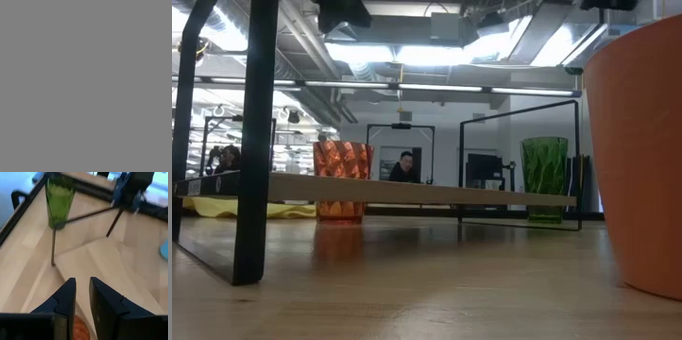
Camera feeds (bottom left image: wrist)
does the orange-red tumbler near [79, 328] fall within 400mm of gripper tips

yes

